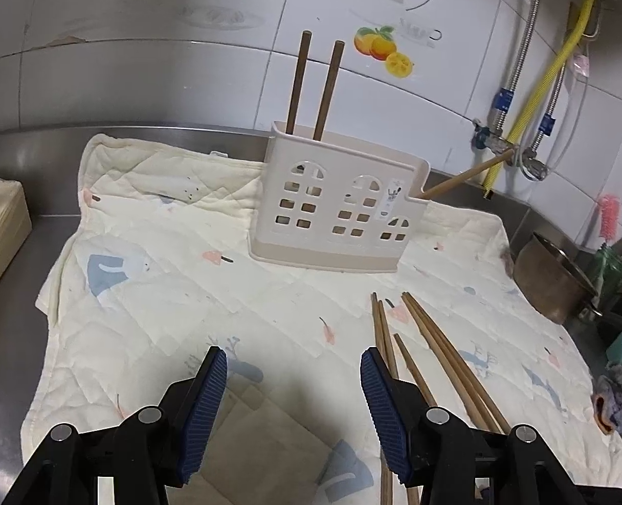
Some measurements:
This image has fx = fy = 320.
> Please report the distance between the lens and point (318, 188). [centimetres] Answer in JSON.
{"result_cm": 30.6}
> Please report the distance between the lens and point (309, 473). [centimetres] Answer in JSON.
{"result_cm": 16.8}
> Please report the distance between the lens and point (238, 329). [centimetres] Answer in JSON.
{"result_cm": 25.5}
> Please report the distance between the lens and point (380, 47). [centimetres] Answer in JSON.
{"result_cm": 35.6}
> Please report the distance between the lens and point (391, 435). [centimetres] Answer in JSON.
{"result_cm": 7.7}
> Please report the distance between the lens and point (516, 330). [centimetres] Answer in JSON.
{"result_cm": 37.3}
